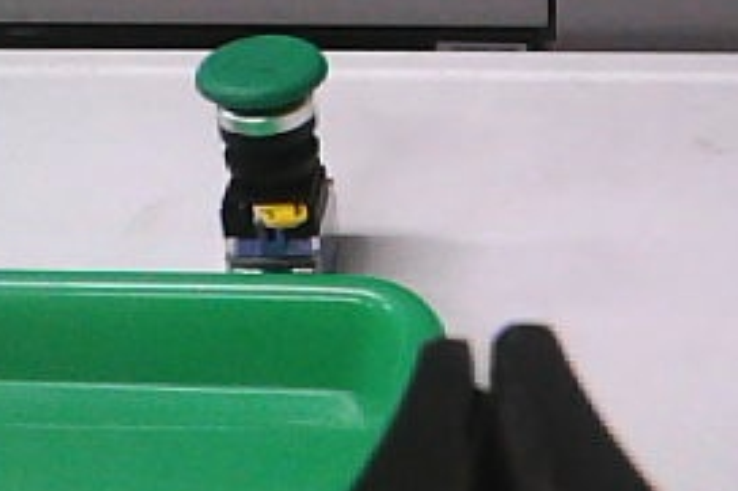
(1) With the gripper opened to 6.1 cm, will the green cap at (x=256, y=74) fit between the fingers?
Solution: yep
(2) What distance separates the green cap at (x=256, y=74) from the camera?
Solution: Around 38.9 cm.
